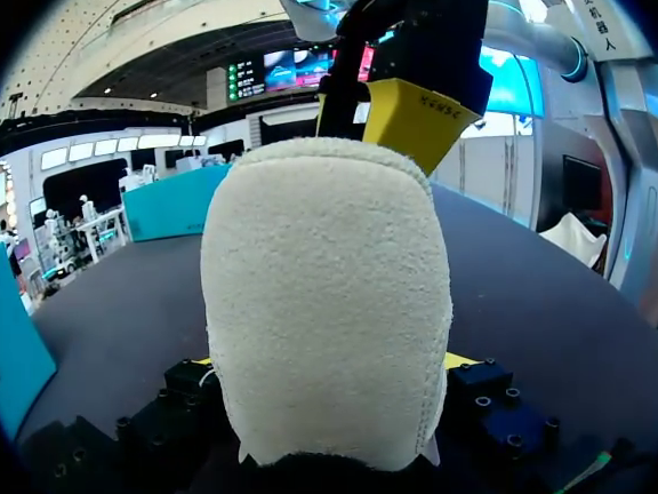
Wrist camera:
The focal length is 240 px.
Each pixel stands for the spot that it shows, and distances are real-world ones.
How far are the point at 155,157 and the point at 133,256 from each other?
Taking depth into account, the point at 155,157 and the point at 133,256 are 6.59 m apart.
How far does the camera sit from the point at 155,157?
The point at 155,157 lies at roughly 4.87 m from the camera.
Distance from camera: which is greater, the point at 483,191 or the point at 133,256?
For the point at 483,191 versus the point at 133,256, the deeper object is the point at 483,191.
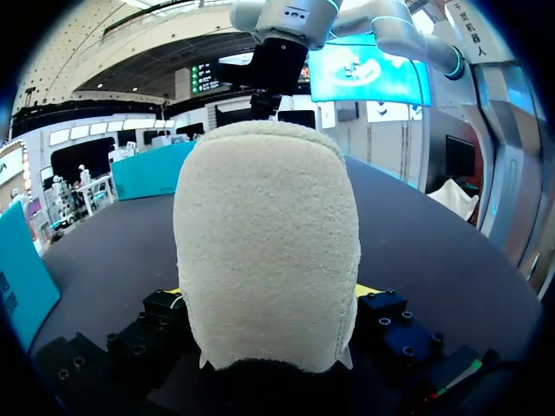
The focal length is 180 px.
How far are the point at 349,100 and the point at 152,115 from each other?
Taking depth into account, the point at 349,100 and the point at 152,115 are 7.06 m apart.
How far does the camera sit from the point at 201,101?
The point at 201,101 lies at roughly 5.35 m from the camera.
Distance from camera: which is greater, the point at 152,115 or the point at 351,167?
For the point at 152,115 versus the point at 351,167, the deeper object is the point at 152,115.
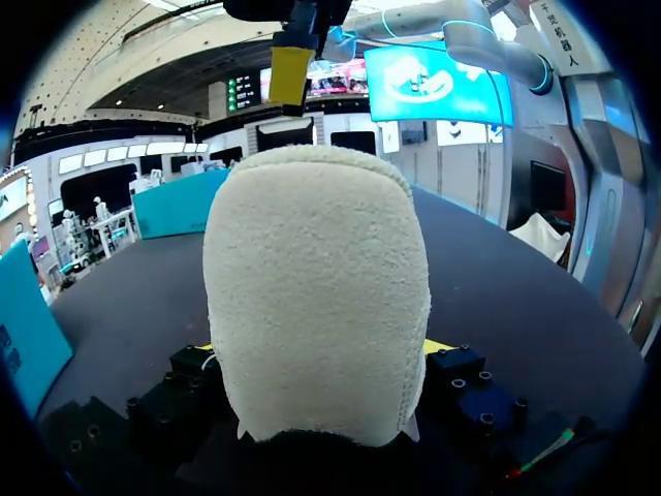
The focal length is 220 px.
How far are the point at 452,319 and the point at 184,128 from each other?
Taking depth into account, the point at 452,319 and the point at 184,128 are 7.95 m apart.
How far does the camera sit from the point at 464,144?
The point at 464,144 lies at roughly 3.12 m from the camera.
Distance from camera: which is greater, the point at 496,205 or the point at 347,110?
For the point at 496,205 versus the point at 347,110, the deeper object is the point at 347,110.
